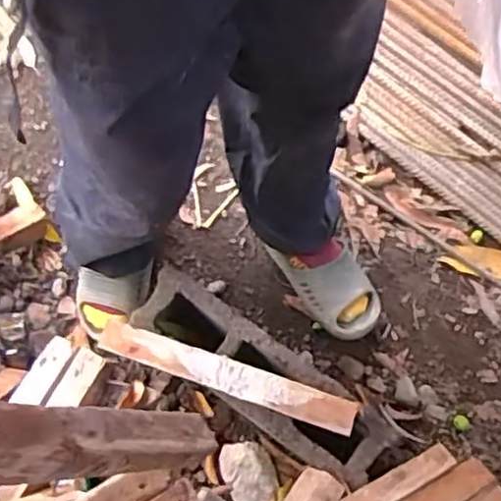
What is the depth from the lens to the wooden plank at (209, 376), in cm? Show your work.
Edge pixels: (102, 333), (355, 421)
True size across the view ≈ 33.6 cm
Apparent size = sqrt((355 - 102)^2 + (421 - 333)^2) = 268 px
Focal length ≈ 700 px
Distance from the camera = focal length * true size / apparent size = 700 * 33.6 / 268 = 87.8 cm
